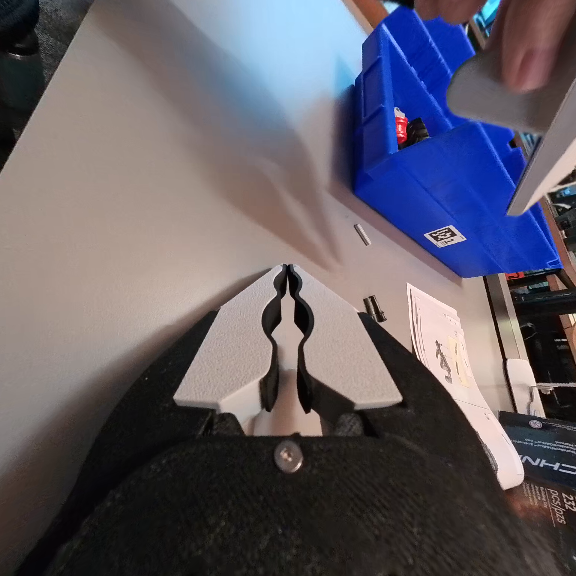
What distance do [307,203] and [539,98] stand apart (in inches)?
5.15

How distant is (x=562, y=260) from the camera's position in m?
1.229

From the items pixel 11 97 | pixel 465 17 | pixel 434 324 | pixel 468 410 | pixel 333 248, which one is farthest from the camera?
pixel 434 324

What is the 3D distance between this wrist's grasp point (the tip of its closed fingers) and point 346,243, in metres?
0.084

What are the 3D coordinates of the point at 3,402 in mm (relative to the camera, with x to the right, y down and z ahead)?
(-92, 37, 78)

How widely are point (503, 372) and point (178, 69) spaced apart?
1.798ft

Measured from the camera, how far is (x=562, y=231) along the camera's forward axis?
1.304m

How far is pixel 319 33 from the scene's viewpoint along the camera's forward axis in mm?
283

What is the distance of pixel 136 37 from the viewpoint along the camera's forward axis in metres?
0.139

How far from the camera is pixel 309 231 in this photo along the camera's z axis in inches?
7.44

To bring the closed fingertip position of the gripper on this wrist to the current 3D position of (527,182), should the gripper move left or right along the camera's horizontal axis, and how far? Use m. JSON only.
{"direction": "right", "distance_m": 0.116}

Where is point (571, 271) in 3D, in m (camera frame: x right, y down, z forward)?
(1.470, -0.083, 1.253)

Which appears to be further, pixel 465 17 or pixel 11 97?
pixel 465 17

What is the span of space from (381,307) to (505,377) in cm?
33.5

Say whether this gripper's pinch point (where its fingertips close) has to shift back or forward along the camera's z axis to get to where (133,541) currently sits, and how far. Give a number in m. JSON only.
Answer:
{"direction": "back", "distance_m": 0.113}

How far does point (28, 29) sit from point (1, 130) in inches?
1.47

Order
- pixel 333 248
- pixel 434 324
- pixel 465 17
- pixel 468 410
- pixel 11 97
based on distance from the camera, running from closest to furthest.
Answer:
pixel 11 97
pixel 465 17
pixel 333 248
pixel 468 410
pixel 434 324

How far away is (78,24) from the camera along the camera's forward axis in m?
0.124

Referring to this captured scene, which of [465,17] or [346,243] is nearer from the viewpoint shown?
[465,17]

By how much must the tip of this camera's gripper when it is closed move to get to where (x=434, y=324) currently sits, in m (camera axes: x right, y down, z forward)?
(0.169, 0.056, 0.126)

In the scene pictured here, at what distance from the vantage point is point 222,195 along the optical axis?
148mm

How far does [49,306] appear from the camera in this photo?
0.090m

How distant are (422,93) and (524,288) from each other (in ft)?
7.340

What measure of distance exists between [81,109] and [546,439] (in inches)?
19.65

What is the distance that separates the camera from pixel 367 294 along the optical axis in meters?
0.215

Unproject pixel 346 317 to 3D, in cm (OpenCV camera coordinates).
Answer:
(2.2, 1.1, 9.2)

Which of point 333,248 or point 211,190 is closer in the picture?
point 211,190
